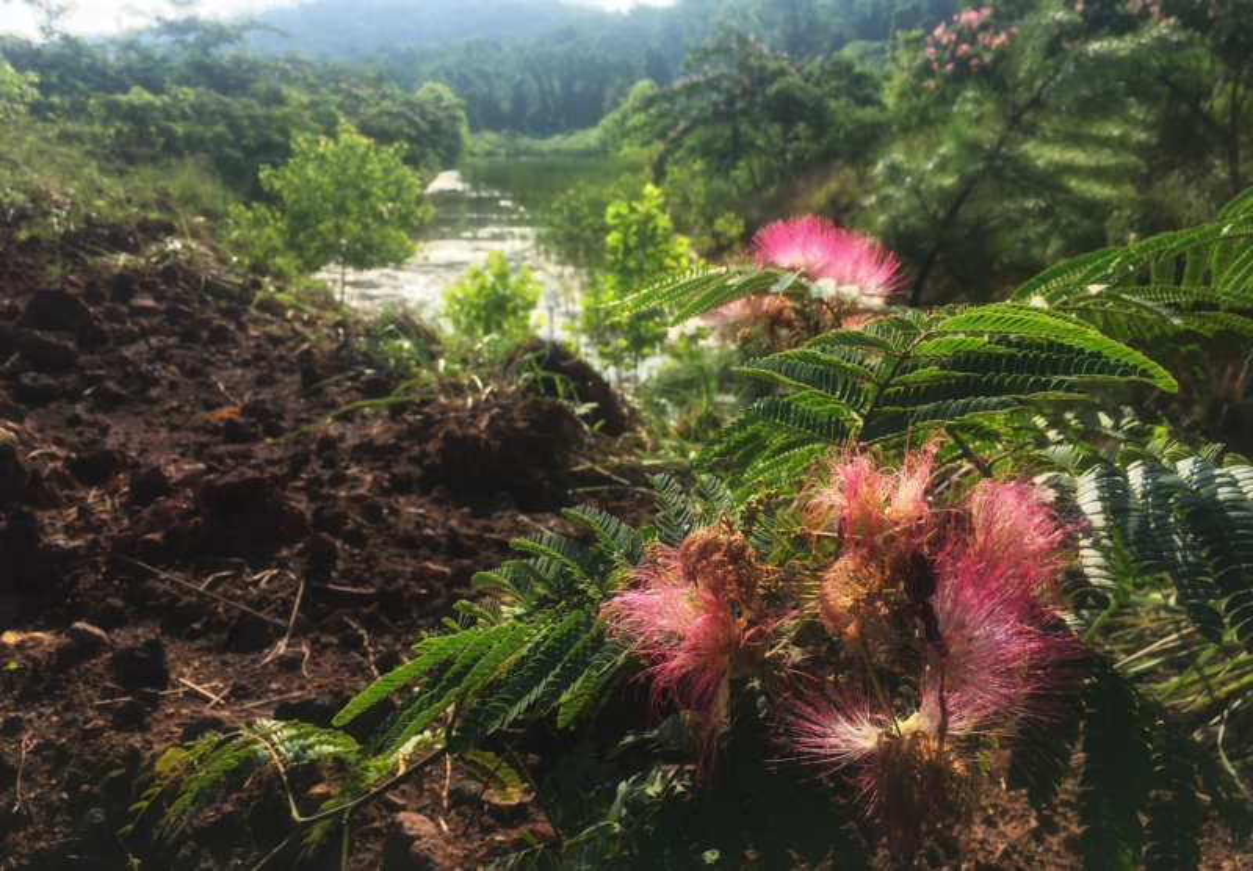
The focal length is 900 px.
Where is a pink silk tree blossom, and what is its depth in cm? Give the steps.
Position in the image: (829, 256)
Opposite edges: (757, 234), (902, 278)
Apparent size = sqrt((902 - 757)^2 + (278 - 234)^2) = 152 px
Real size ≈ 5.1 cm
Depth = focal length * real size / apparent size = 900 * 5.1 / 152 = 30.2 cm
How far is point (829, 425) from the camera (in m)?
0.239
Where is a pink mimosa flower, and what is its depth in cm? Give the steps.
Position in the image: (696, 624)
Opposite edges: (693, 533), (702, 768)
Apparent size = sqrt((702 - 693)^2 + (768 - 533)^2) = 235 px
Real size ≈ 5.2 cm
Depth = focal length * real size / apparent size = 900 * 5.2 / 235 = 19.9 cm
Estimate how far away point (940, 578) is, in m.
0.183
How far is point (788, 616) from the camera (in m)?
0.199
